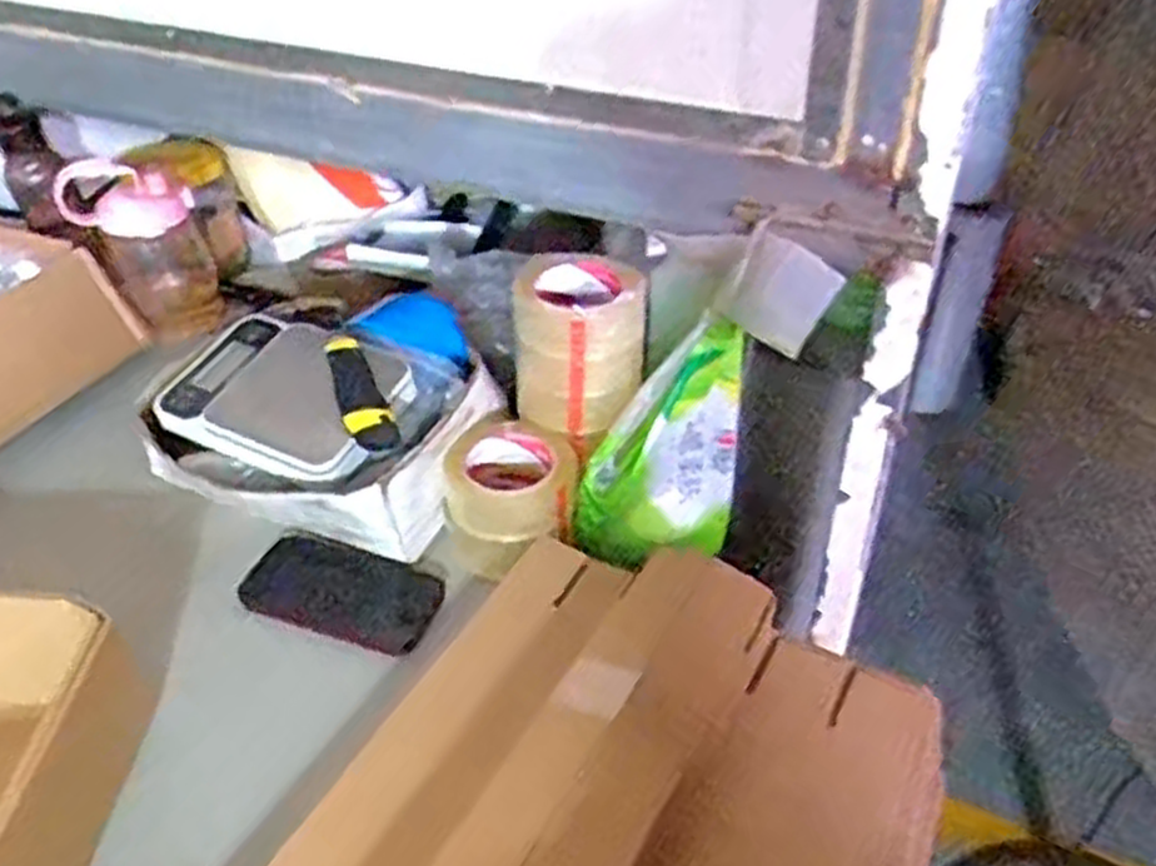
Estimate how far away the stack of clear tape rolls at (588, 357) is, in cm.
91.0
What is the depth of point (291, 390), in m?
0.90
